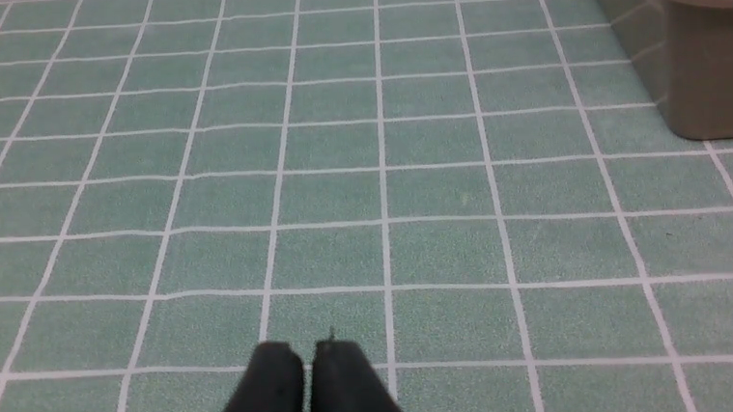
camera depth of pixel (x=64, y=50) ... 51.1 cm
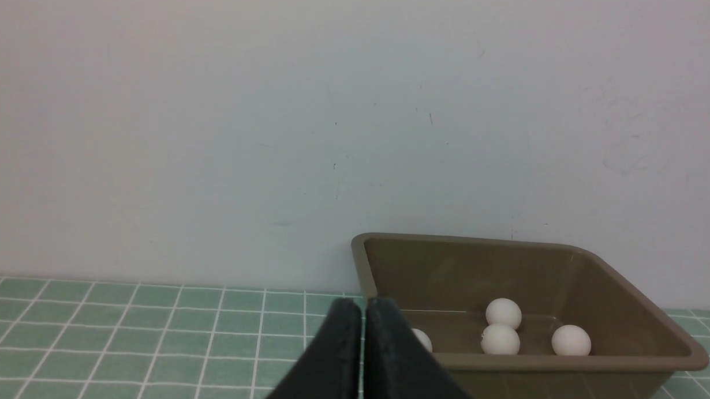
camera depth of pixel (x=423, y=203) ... 62.0 cm
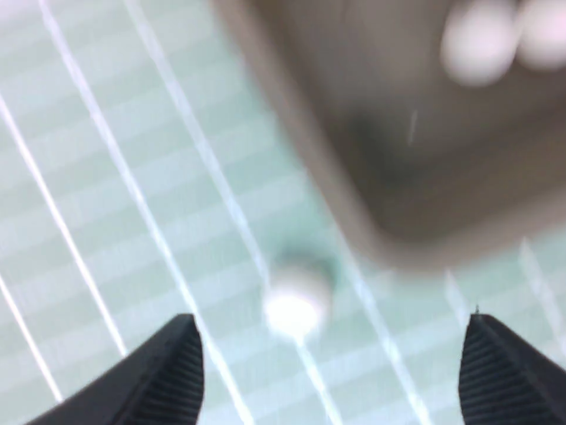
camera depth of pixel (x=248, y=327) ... 32.3 cm
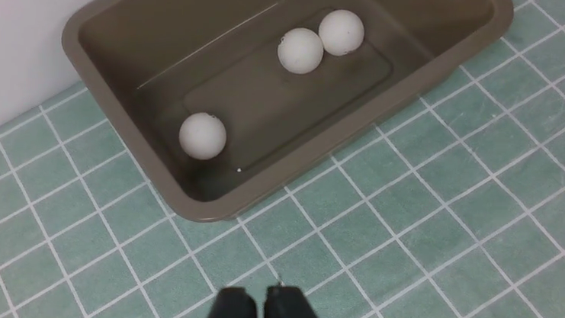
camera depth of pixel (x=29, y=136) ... 61.9 cm
